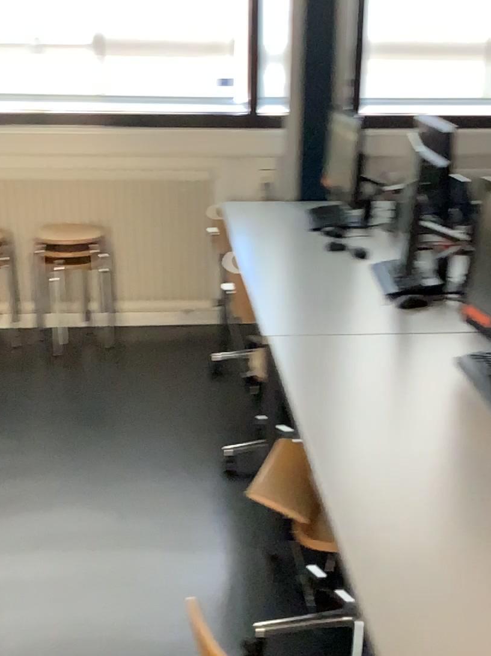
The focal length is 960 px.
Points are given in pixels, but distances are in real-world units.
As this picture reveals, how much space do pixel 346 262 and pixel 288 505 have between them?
4.93 feet

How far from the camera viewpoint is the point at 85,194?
16.7 feet

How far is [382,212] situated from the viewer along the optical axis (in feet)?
14.3

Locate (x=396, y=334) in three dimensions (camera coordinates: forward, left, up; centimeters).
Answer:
(284, -45, -2)

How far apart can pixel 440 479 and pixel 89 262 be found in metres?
3.26

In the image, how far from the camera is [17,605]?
2716 millimetres

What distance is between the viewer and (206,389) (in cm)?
440

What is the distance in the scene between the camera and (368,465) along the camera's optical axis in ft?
6.45

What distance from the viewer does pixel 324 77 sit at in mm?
4807

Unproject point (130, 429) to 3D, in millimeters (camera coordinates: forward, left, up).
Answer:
(3943, 476, -418)

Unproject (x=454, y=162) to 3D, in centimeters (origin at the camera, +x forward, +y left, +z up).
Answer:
(462, -100, 78)

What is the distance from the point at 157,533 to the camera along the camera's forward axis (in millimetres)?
3131

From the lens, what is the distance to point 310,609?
2716 mm

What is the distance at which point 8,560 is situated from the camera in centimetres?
295
